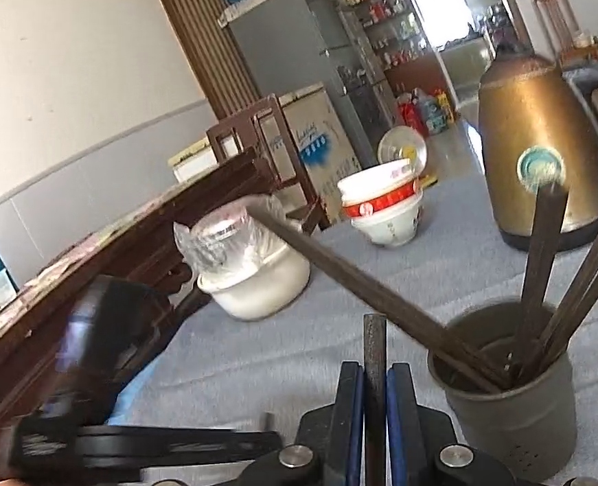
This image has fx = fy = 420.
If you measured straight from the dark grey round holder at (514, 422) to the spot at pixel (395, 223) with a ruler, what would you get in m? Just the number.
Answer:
0.418
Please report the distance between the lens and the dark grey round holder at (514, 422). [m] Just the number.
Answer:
0.181
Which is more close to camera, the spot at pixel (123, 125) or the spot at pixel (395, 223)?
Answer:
spot at pixel (395, 223)
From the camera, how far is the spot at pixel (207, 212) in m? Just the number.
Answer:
0.914
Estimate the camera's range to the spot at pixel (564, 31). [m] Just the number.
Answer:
3.275
